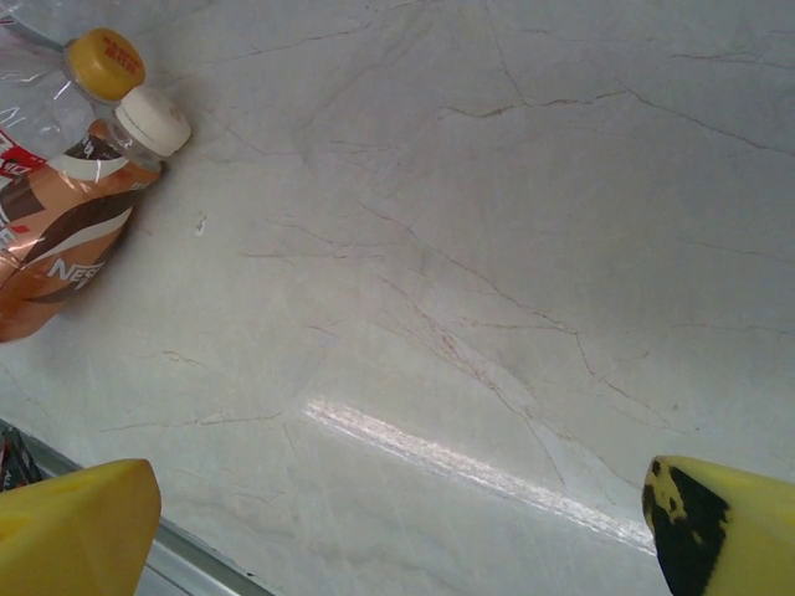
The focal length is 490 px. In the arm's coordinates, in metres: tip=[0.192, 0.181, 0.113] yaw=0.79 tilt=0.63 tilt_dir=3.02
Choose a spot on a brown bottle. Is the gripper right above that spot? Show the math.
Brown bottle: at (65, 214)
Spot straight below the gripper: (508, 396)
Error right in the picture ~ -0.205 m
Error up in the picture ~ 0.082 m
Picture right, in the arm's axes = (cos(yaw), sin(yaw)) = (cos(0.79), sin(0.79)) = (0.704, 0.710)
Picture up, in the arm's axes = (-sin(yaw), cos(yaw)) = (-0.710, 0.704)
Move = error right * picture right + error up * picture up = -0.205 * (0.704, 0.710) + 0.082 * (-0.710, 0.704) = (-0.203, -0.088) m
Target = tip + move = (0.192, 0.181) + (-0.203, -0.088) = (-0.011, 0.093) m
Length of the move = sqrt((-0.203)**2 + (-0.088)**2) = 0.221 m
Lined up (within 0.02 m)? 0.221 >= 0.02, so no
